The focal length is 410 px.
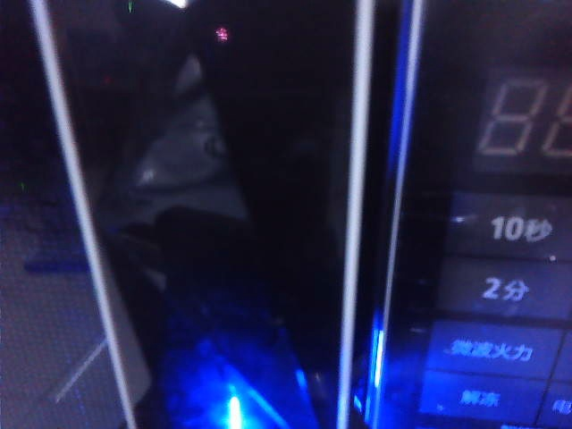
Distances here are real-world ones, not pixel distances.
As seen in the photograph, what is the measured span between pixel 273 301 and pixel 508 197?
3.7 cm

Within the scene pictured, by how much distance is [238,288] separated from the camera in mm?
62

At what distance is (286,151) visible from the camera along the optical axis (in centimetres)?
5.4

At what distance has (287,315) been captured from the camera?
64mm

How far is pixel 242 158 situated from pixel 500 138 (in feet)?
0.110

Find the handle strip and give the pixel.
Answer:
(356,179)

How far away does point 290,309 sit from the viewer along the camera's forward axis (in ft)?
0.208

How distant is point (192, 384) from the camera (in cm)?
7.2

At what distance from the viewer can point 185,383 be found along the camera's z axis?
0.072 metres

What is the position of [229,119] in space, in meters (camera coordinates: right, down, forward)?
(-0.008, -0.012, 0.053)

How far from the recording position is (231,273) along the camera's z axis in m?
0.062

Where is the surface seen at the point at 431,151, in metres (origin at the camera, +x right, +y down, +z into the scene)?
(0.019, -0.008, 0.055)

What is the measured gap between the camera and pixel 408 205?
0.058 metres

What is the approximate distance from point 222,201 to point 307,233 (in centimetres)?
1.3
